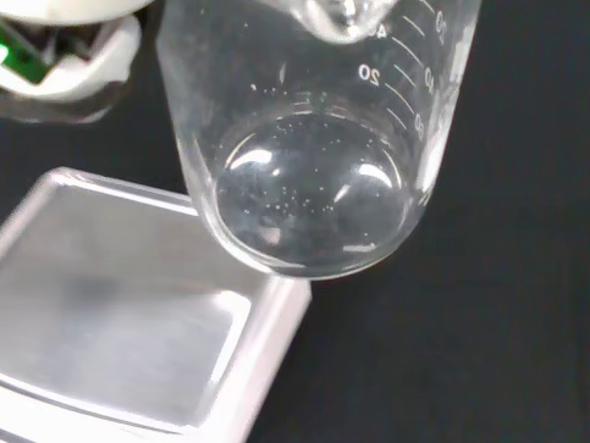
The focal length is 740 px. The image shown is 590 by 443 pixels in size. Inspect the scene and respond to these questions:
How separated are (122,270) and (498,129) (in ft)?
1.11

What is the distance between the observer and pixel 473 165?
0.60 metres

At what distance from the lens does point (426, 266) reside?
0.54 metres

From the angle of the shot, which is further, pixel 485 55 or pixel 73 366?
pixel 485 55

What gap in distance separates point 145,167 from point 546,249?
12.67 inches

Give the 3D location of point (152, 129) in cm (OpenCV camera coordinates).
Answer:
(-12.7, -8.1, 65.8)

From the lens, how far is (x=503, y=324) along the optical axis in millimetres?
503

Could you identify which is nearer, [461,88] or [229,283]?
[229,283]

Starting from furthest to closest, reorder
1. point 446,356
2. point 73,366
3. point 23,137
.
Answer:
1. point 23,137
2. point 446,356
3. point 73,366

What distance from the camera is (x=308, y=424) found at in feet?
1.51

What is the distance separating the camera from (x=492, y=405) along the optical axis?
1.523ft

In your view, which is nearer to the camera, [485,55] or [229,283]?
[229,283]

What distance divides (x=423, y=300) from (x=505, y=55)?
289 mm

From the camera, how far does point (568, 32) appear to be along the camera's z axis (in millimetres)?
711

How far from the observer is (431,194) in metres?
0.58

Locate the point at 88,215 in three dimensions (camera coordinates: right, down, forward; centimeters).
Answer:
(-13.9, -0.4, 49.6)

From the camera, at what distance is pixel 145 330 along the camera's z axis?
17.10 inches

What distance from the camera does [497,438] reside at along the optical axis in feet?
1.48

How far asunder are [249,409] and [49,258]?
16.0 cm

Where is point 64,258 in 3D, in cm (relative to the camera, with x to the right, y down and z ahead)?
(-14.8, 2.4, 47.3)

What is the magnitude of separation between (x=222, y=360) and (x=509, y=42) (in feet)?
1.47

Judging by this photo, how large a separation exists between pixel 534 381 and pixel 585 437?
43 mm

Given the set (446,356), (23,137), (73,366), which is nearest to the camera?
(73,366)
